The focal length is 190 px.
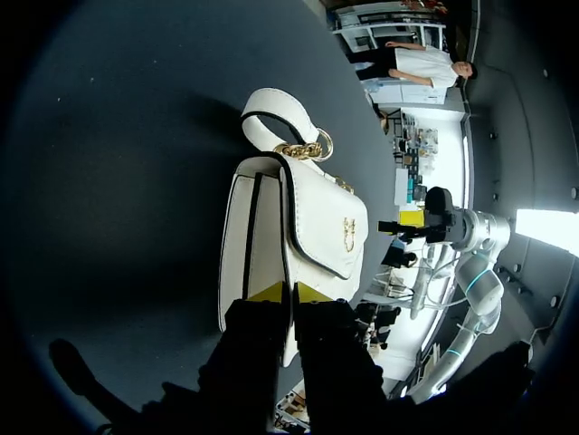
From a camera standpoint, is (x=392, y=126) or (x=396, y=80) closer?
(x=396, y=80)

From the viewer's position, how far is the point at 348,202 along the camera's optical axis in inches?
6.46

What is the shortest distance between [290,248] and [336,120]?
0.254m

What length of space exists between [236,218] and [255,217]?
16mm

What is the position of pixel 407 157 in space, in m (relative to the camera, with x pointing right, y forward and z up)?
(3.387, 4.562, 1.674)

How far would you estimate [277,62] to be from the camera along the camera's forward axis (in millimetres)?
149

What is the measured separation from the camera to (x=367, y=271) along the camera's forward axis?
0.641 m

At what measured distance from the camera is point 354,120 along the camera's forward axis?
0.350m

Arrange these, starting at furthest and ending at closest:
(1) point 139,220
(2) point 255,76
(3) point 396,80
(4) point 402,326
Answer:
(4) point 402,326 → (3) point 396,80 → (2) point 255,76 → (1) point 139,220

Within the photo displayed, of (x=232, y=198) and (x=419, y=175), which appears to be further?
(x=419, y=175)

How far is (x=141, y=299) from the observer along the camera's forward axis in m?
0.082

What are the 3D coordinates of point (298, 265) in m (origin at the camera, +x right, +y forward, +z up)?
(0.006, 0.113, -0.030)

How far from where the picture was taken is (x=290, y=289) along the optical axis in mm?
105

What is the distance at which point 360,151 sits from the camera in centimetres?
39.9

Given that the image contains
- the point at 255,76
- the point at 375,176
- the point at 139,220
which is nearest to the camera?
the point at 139,220

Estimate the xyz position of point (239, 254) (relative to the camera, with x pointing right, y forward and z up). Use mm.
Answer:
(-34, 127, -26)

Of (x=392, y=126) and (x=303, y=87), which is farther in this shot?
(x=392, y=126)

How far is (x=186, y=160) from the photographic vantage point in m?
0.102

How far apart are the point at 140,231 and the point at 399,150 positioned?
16.149 ft

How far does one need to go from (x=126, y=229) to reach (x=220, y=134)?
87 mm

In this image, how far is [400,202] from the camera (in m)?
1.441

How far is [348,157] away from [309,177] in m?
0.248

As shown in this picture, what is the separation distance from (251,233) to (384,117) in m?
5.873
